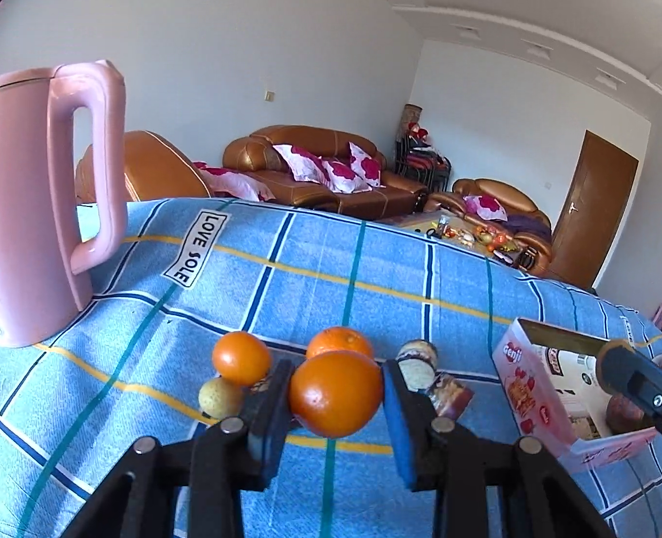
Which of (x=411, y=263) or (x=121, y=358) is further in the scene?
(x=411, y=263)

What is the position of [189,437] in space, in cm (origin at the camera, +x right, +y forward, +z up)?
(-8.2, 13.5, -9.3)

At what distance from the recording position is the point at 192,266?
0.262m

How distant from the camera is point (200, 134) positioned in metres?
1.981

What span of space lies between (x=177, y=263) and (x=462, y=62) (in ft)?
15.582

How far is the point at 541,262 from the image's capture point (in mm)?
2548

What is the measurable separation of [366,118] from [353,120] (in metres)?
0.271

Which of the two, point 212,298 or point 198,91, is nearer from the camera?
point 212,298

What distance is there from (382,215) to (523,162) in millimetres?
2399

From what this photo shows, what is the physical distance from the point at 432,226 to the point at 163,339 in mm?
1789

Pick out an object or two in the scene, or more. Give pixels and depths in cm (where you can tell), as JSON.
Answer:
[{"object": "tall pink plastic kettle", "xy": [30, 204]}, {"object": "blue checked tablecloth", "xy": [298, 272], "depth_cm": 27.6}, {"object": "small yellow-green fruit", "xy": [220, 397], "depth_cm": 15.1}]

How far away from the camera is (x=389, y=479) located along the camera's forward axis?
137 millimetres

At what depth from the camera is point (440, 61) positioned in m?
3.447

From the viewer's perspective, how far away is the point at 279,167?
2.166 m

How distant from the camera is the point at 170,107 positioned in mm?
1675

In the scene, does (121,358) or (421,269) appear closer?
(121,358)

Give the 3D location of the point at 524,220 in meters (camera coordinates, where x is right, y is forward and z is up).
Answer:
(2.209, 2.886, 0.607)

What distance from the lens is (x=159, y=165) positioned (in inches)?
33.08
